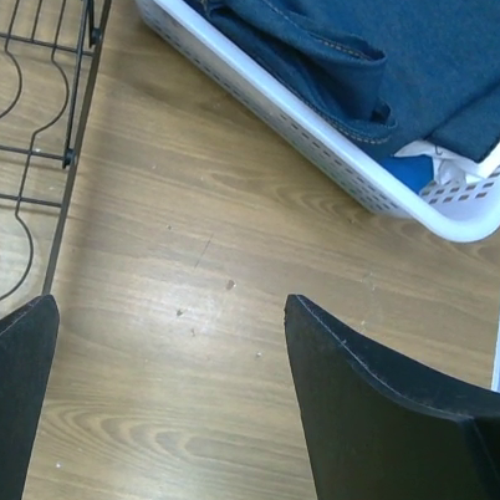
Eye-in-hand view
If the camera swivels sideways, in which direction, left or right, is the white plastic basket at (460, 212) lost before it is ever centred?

left

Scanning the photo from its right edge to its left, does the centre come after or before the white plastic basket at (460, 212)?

after

